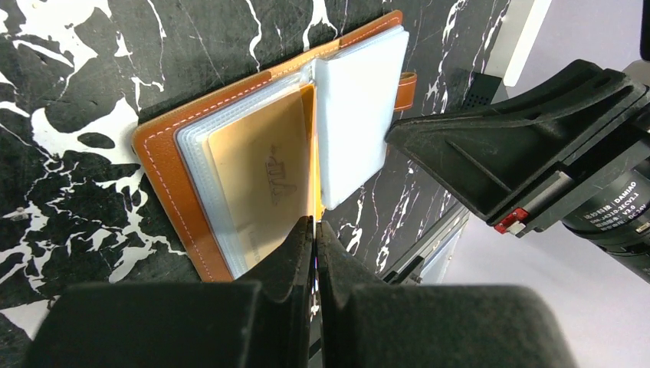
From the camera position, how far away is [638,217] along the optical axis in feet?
0.604

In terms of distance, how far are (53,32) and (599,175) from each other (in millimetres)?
232

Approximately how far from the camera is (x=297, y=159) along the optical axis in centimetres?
15.7

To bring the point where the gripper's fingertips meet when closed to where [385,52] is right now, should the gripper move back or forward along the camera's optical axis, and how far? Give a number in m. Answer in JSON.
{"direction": "forward", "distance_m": 0.025}

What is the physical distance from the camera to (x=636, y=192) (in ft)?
0.590

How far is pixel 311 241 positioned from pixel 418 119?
12.6cm

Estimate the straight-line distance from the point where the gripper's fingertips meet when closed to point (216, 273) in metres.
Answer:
0.052

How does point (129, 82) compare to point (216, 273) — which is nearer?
point (129, 82)

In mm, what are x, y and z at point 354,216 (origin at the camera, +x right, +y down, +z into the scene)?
(28, 23, 261)

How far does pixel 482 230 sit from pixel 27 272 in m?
0.641

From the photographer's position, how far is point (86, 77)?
92 mm

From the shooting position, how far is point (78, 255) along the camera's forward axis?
0.364ft

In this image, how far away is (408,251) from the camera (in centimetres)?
42.8

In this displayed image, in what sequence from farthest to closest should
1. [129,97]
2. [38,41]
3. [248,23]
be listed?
1. [248,23]
2. [129,97]
3. [38,41]

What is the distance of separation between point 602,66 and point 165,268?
1.688ft

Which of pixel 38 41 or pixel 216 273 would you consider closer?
pixel 38 41

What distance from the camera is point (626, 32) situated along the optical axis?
14.72 inches

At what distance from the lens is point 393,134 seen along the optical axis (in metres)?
0.212

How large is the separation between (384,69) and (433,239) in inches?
14.68

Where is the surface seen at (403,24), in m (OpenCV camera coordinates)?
(0.052, -0.100, 0.202)

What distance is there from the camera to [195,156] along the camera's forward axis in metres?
0.115

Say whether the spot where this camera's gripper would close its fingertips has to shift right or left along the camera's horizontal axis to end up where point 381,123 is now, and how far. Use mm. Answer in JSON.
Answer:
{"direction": "right", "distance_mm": 41}

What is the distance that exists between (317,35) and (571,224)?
0.193 meters

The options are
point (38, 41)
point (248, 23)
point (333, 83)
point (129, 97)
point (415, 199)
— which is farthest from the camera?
point (415, 199)

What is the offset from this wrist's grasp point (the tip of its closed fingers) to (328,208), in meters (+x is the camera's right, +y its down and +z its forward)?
(0.008, -0.004, 0.060)

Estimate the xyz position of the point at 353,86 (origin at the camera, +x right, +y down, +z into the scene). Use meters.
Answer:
(0.017, -0.051, 0.166)
